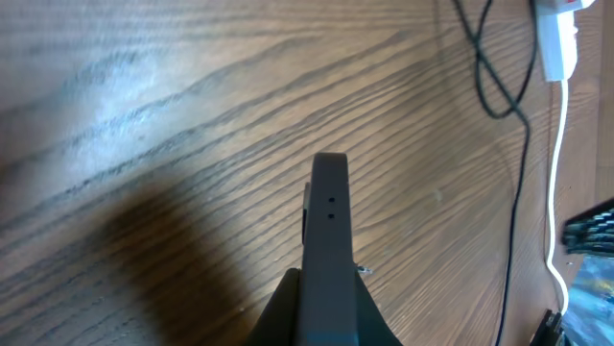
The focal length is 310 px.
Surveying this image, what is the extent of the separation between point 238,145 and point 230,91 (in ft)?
0.08

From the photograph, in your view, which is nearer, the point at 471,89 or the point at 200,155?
the point at 200,155

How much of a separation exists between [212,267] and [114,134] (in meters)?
0.07

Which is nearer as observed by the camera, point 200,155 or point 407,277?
point 200,155

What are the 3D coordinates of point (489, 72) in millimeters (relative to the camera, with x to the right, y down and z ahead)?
(188, -104, 319)

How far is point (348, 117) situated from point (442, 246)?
168 millimetres

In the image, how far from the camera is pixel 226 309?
0.490ft

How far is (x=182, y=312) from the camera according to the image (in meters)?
0.14

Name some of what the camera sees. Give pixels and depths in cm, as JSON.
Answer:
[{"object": "phone", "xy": [328, 241], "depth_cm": 8.4}]

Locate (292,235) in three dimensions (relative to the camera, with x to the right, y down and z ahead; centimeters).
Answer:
(-0.9, 3.4, 17.1)

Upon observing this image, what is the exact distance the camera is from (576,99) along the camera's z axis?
22.47 inches

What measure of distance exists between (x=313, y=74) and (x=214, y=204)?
8.8 centimetres

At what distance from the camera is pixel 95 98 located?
11.0 centimetres

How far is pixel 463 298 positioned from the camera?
0.33 m

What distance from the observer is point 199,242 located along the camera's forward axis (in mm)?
138

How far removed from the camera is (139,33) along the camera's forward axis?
0.12 meters

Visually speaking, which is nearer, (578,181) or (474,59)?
(474,59)

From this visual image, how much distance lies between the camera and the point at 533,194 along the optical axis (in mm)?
452
